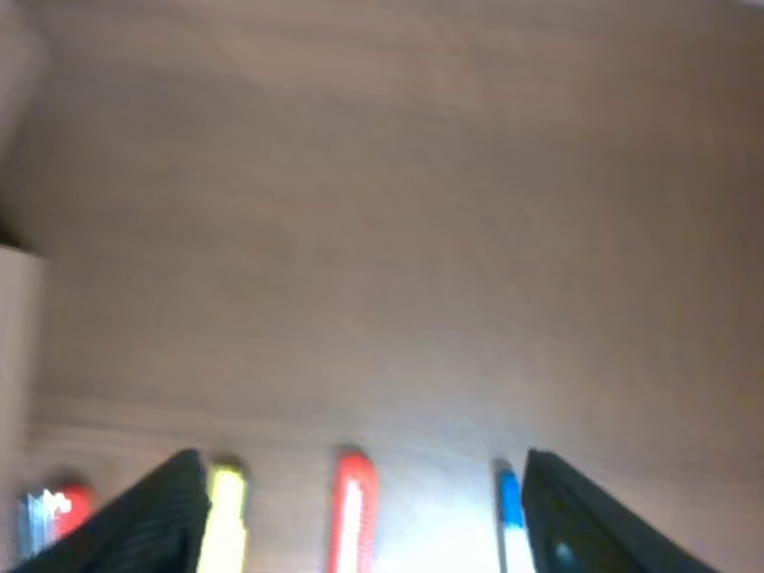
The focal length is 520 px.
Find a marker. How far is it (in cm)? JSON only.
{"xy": [357, 494], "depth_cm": 36.4}
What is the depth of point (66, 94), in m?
0.352
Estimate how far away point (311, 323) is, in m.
0.369
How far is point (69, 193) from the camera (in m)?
0.349
